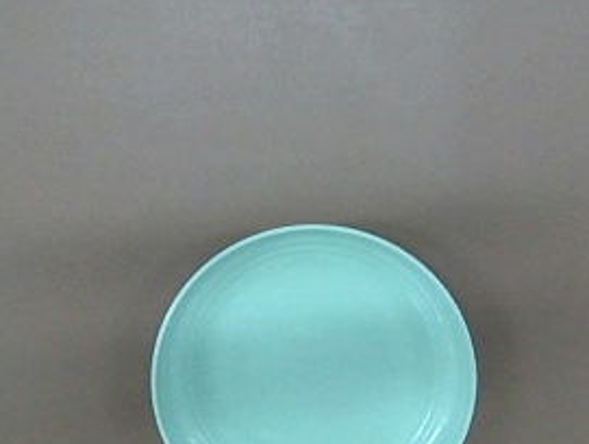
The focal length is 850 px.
Input: Is it more than 30 centimeters from the camera to the surface at (396, 7)?
Output: Yes
Input: Estimate, in the real 3D scene, the distance from the surface at (418, 70) to the surface at (351, 299). [cm] Digits only.
Output: 14.6
Input: how far between the surface at (327, 338) and the surface at (142, 40)
[cm] Digits only.
Output: 21.6
